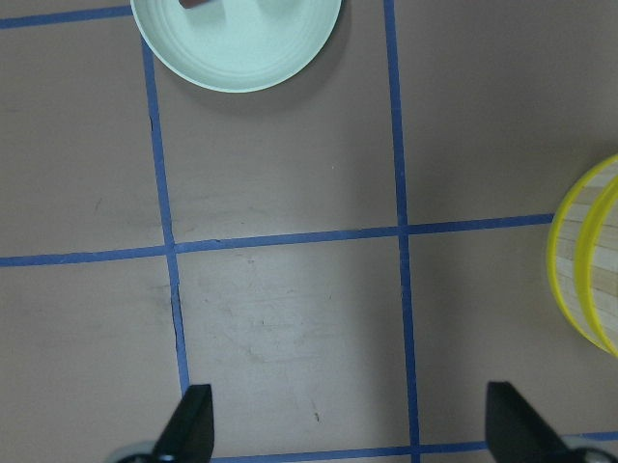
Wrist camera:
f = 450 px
Input: Tell me how far into the scene the point at (201, 132) sits, measured from the camera. [metres] Tell me briefly.
Output: 0.452 meters from the camera.
Input: Check whether the distance from the camera to the point at (525, 133) exceeds 0.3 meters.
Output: Yes.
Input: the depth at the point at (61, 334) in metres? Tell me briefly.
Output: About 0.477 meters.
Input: Estimate depth: the point at (97, 421). [metres] Tell me briefly.
Output: Somewhere near 0.487 meters.
Input: Can you tell how far the point at (179, 119) is from the camera in metres? Answer in a sentence.
Output: I'd say 0.451 meters.
Input: Depth estimate for the point at (510, 219), please. [metres] Answer in a sentence.
Output: The point at (510, 219) sits about 0.454 meters away.
